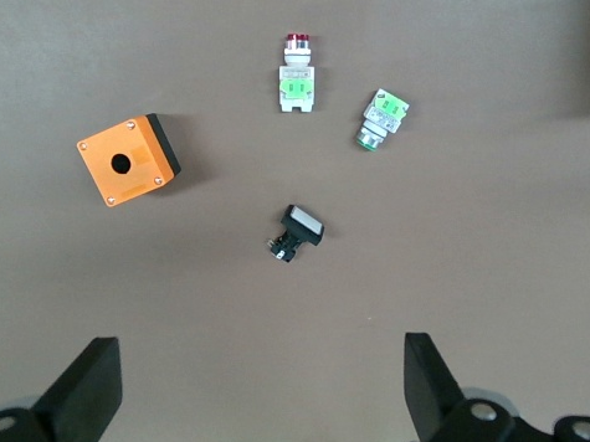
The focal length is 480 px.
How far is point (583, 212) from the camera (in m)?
0.559
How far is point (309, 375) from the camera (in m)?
0.621
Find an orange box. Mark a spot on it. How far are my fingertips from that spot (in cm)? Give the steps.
Where the fingertips would meet: pixel (265, 346), depth ≈ 16.4 cm
Orange box: pixel (131, 159), depth ≈ 50.2 cm
Ahead = object depth − fingertip depth = 50.2 − 16.4 = 33.8 cm
Right of the fingertips ≈ -16.2 cm
Down from the fingertips ≈ -6.7 cm
Straight-line distance = √(ahead² + right² + down²) = √(33.8² + (-16.2)² + (-6.7)²) = 38.1 cm
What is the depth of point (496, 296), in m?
0.586
